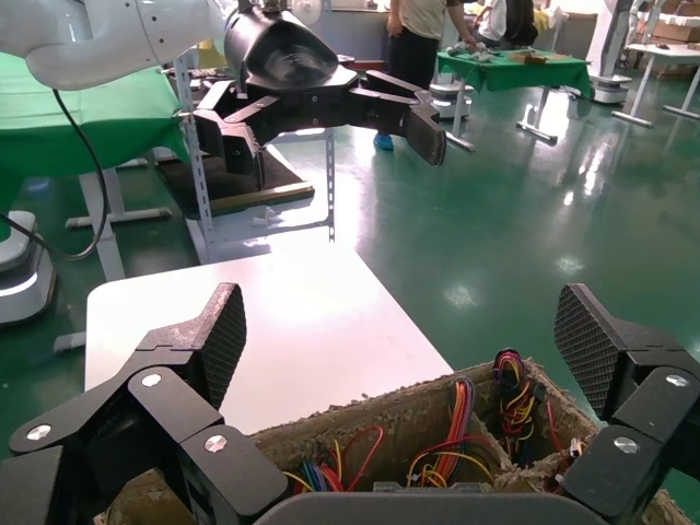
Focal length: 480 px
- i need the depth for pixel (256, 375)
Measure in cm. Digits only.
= 80
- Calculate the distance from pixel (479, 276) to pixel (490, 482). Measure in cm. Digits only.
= 184
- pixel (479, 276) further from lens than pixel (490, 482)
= Yes.
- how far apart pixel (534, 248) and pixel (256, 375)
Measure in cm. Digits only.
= 190
